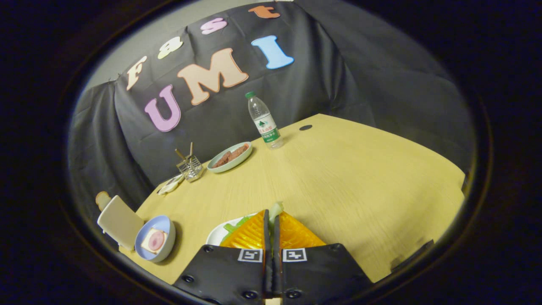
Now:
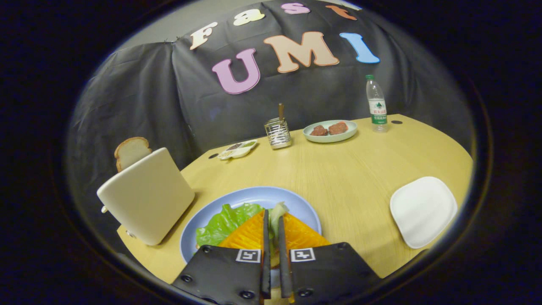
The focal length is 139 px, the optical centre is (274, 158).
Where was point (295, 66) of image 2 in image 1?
[206, 95]
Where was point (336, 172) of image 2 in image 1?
[208, 204]
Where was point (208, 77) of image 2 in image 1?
[144, 118]
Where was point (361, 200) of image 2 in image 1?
[206, 229]
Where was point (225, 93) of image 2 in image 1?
[159, 132]
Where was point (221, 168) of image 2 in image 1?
[161, 202]
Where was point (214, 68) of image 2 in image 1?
[146, 109]
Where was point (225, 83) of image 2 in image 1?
[157, 122]
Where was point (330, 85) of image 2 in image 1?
[239, 105]
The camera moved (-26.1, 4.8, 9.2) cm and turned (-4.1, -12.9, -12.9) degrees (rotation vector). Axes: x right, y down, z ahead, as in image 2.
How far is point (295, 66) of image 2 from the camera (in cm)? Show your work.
Match in image 1: (206, 95)
Lens distortion: too large to triangulate
Depth ≈ 61.4 cm
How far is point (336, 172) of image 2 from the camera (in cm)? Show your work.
Match in image 1: (208, 204)
Lens distortion: too large to triangulate
Depth ≈ 27.9 cm
